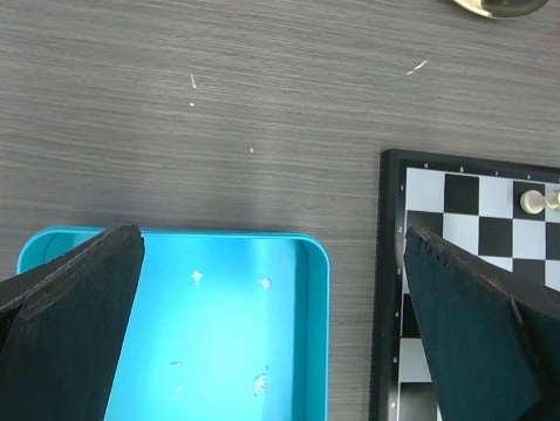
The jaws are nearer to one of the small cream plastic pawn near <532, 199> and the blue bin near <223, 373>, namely the blue bin.
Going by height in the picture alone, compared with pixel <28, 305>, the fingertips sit higher.
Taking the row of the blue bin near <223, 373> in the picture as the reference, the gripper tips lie above it.
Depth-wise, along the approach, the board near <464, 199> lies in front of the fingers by 0.139 metres.
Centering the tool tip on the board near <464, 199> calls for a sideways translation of 0.149 metres to the right.
